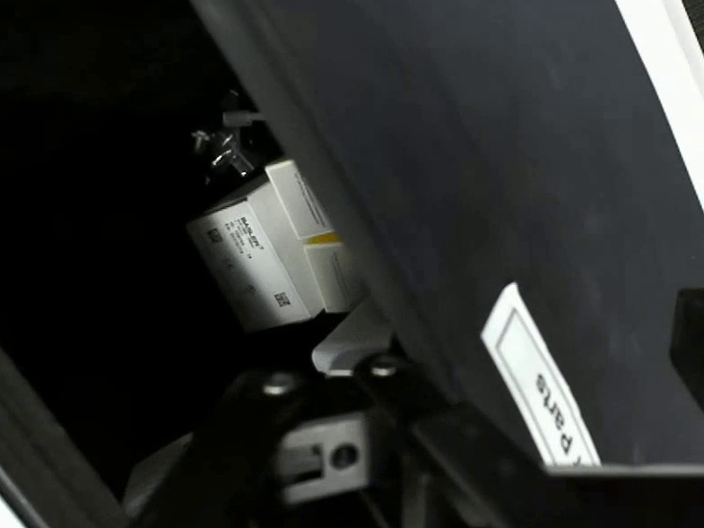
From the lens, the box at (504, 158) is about 180 millimetres away.
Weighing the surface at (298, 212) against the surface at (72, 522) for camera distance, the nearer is the surface at (72, 522).
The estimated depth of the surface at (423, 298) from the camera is 131 millimetres.
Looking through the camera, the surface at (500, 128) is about 184 millimetres away.
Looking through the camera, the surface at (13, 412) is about 166 millimetres away.
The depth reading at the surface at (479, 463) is 87 millimetres.
